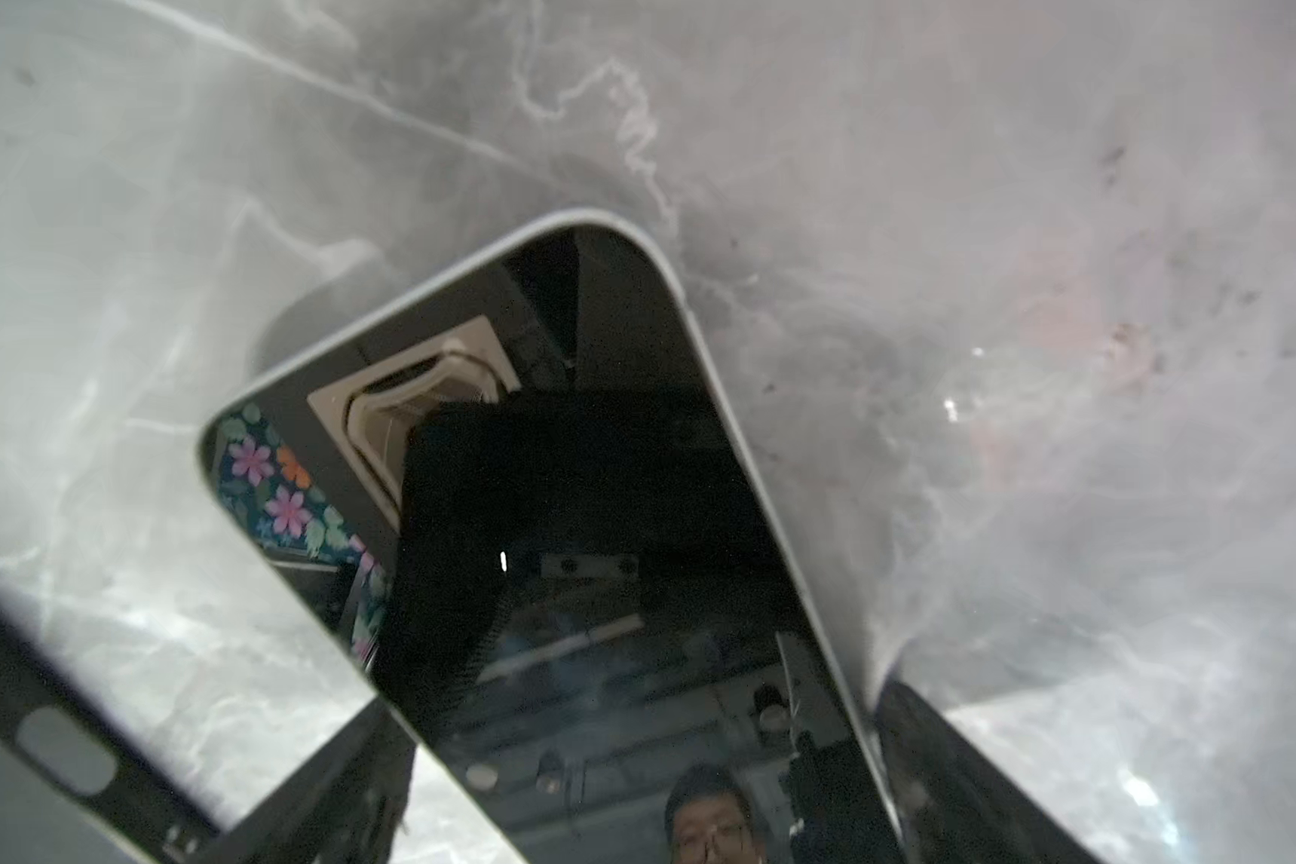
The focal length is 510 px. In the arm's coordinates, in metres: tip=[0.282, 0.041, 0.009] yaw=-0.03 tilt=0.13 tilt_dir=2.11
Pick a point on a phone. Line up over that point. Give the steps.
Phone: at (590, 534)
Spot straight below the gripper: (634, 711)
Gap right in the image: about -0.007 m
Gap up in the image: about 0.036 m
Image right, in the arm's axes = (cos(yaw), sin(yaw)) = (cos(-0.03), sin(-0.03)) = (1.000, -0.030)
Image up, in the arm's axes = (-sin(yaw), cos(yaw)) = (0.030, 1.000)
Move = gap right * image right + gap up * image up = -0.007 * (1.000, -0.030) + 0.036 * (0.030, 1.000) = (-0.006, 0.036) m
Target = tip + move = (0.282, 0.041) + (-0.006, 0.036) = (0.276, 0.077) m
Length of the move = sqrt((-0.006)^2 + 0.036^2) = 0.036 m
Lined up before moving (within 0.02 m)? 0.036 >= 0.02, so no
